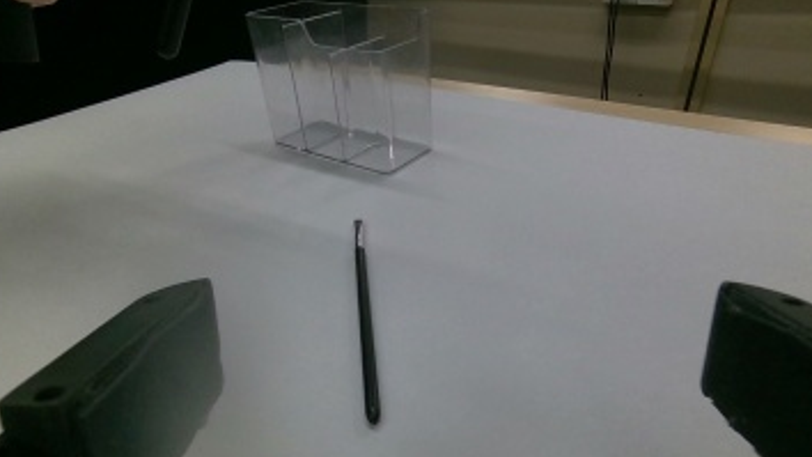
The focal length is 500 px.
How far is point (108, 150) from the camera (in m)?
0.426
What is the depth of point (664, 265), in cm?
25.3
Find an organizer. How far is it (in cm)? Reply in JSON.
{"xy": [342, 51], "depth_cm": 31.8}
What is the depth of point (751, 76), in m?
1.244
